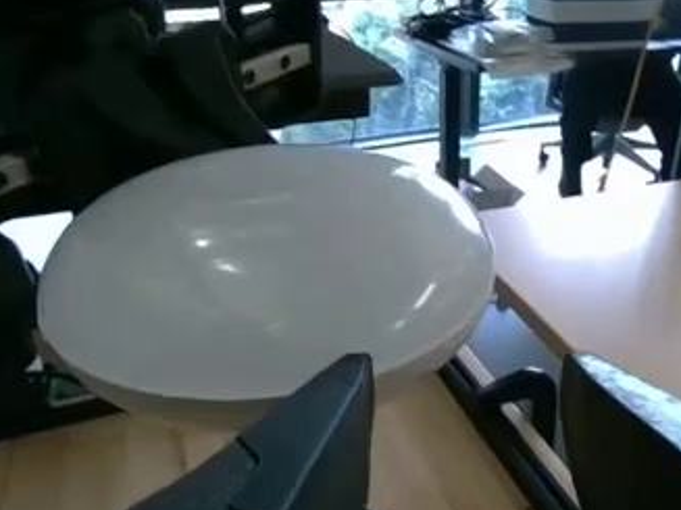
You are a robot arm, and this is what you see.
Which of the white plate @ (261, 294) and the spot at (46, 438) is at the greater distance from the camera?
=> The spot at (46, 438)
